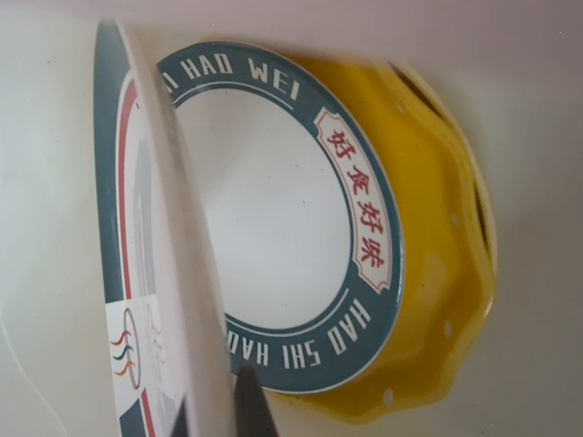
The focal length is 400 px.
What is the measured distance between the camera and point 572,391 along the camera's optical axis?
7.97 inches

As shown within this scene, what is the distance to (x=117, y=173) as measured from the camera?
6.50 inches

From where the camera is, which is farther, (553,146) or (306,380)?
(306,380)

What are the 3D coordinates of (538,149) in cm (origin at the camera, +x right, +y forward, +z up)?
(9.2, 17.0, 2.6)

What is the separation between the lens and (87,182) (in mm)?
237

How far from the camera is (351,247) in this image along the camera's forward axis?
19.4 cm

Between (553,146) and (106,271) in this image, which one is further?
(106,271)

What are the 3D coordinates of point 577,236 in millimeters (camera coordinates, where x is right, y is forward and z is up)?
(105, 175, -4)

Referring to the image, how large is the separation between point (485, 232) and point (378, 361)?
7.6 centimetres

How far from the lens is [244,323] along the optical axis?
24.7cm

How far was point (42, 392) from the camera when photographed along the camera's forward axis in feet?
0.737

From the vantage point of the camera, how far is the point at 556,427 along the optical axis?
215 millimetres

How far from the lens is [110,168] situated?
17.0cm

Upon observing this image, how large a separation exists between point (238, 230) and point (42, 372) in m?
0.145

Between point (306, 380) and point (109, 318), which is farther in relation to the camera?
point (306, 380)

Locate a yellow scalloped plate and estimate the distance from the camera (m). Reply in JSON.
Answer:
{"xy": [441, 244], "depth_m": 0.172}

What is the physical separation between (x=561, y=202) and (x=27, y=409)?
0.275 metres

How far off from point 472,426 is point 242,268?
137 mm
